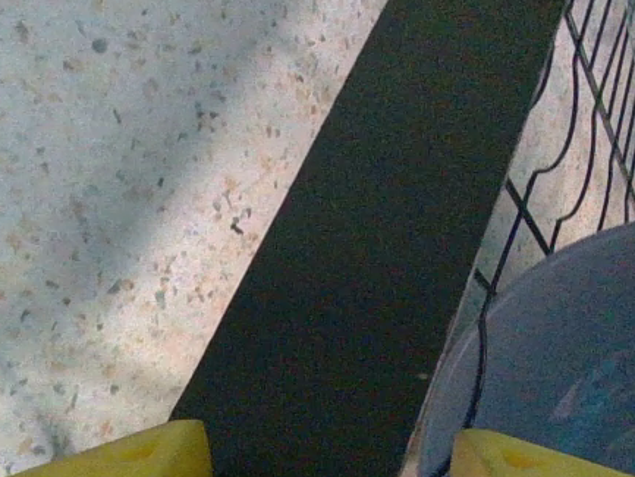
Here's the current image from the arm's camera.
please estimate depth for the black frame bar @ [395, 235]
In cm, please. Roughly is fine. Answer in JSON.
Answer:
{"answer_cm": 10}
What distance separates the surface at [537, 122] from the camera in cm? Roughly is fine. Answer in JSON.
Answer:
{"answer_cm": 27}
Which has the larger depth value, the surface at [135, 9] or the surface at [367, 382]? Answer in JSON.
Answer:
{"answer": "surface at [135, 9]"}
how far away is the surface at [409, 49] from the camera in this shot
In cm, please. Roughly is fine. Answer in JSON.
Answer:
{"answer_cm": 13}
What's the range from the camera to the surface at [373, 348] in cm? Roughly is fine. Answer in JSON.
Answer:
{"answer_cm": 10}
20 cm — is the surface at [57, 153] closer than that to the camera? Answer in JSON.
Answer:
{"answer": true}
